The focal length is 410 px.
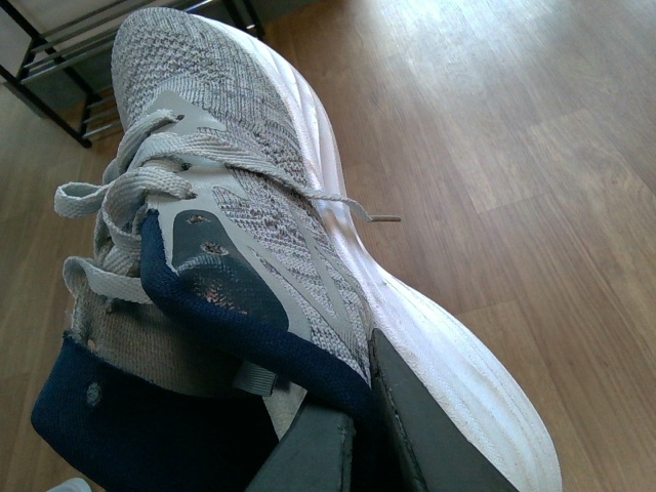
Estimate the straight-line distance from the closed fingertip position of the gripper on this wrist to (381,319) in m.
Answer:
0.027

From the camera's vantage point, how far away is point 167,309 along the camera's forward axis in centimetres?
7.3

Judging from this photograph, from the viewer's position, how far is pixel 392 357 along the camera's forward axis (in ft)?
0.264

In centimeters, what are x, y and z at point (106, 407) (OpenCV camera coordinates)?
(-5.7, 4.0, 10.4)

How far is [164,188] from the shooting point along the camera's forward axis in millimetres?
98

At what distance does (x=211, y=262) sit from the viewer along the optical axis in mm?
77

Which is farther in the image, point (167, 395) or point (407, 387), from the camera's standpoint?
point (167, 395)

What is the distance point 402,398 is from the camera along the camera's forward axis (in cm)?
7.1

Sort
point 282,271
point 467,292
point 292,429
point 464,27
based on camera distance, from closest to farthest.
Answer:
1. point 292,429
2. point 282,271
3. point 467,292
4. point 464,27

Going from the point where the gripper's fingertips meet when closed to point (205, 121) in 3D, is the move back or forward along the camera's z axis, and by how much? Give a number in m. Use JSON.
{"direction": "forward", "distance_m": 0.030}

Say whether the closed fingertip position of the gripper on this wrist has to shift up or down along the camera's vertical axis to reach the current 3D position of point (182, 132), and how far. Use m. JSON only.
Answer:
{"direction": "up", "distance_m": 0.059}

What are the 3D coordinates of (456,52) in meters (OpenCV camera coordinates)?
(0.252, -0.389, 0.796)

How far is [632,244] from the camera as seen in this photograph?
54.3 cm

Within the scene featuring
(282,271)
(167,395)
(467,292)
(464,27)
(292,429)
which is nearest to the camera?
(292,429)

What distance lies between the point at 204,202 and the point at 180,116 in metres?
0.052

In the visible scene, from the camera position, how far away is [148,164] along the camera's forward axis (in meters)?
0.110

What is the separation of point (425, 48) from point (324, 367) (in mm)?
896

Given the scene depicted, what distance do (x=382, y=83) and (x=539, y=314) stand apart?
1.736 feet

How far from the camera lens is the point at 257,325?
0.232 ft

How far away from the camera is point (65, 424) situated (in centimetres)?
10.0

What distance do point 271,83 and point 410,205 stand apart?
1.699 ft

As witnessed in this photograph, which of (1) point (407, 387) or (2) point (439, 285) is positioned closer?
(1) point (407, 387)

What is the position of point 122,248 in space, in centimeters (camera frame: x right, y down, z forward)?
(-5.3, -0.1, 10.4)

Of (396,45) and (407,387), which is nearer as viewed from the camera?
(407,387)

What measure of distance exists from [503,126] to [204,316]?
0.717 meters

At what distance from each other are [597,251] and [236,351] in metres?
0.614

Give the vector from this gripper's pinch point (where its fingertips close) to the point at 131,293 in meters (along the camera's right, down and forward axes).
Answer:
(-0.057, -0.012, 0.001)
